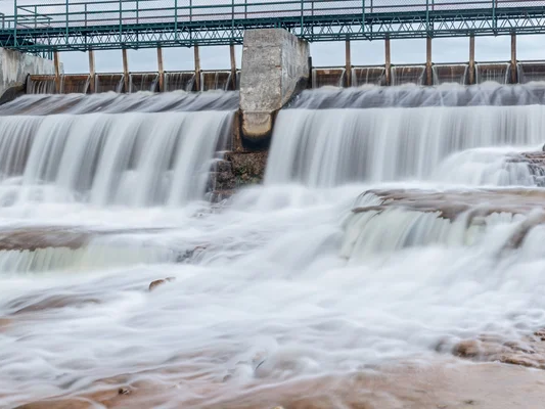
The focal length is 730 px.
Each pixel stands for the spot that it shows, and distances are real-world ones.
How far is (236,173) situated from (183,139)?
151 cm

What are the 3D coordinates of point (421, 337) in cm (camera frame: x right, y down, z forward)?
(119, 106, 580)

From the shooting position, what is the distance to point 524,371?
4.79 metres

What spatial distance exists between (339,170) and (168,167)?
382 cm

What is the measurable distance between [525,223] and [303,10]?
41.9ft

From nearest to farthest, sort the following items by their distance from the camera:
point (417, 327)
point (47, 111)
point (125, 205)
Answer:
1. point (417, 327)
2. point (125, 205)
3. point (47, 111)

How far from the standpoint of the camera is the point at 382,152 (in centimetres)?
1511

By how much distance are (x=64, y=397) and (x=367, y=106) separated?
13462 millimetres

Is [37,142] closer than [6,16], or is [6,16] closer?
[37,142]

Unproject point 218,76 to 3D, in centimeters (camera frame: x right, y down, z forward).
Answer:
(-156, -370, 2094)

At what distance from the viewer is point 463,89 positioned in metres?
18.2

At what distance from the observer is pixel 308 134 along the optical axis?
15964mm

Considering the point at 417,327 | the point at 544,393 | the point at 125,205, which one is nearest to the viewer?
the point at 544,393

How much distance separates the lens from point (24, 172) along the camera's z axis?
1726cm

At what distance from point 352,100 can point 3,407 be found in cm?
1432

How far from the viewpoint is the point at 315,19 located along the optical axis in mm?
19703

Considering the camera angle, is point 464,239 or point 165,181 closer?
point 464,239

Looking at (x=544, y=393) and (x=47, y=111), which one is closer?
(x=544, y=393)

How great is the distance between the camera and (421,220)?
916 centimetres

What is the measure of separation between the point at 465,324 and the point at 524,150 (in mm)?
8312

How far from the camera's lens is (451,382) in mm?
4659

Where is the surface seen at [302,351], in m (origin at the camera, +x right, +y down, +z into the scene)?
(0.23, 1.14, 5.63)

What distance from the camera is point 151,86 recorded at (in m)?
21.3
